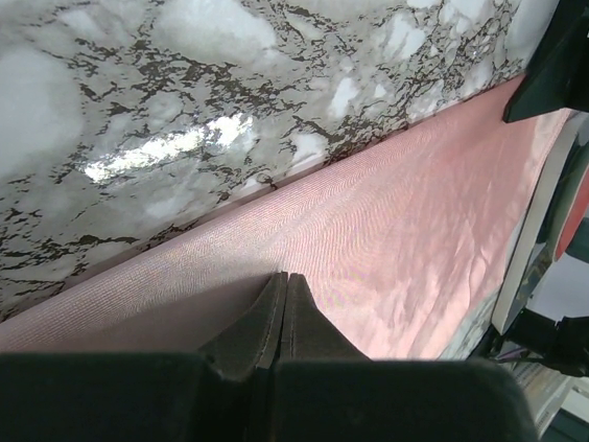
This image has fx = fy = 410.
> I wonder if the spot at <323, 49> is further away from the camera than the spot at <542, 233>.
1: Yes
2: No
2
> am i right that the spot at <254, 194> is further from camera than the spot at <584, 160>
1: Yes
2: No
2
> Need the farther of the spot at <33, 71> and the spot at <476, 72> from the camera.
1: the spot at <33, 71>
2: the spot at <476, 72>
2
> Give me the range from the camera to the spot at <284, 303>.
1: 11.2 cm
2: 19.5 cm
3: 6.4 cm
1
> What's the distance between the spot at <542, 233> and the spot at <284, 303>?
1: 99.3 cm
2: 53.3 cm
2
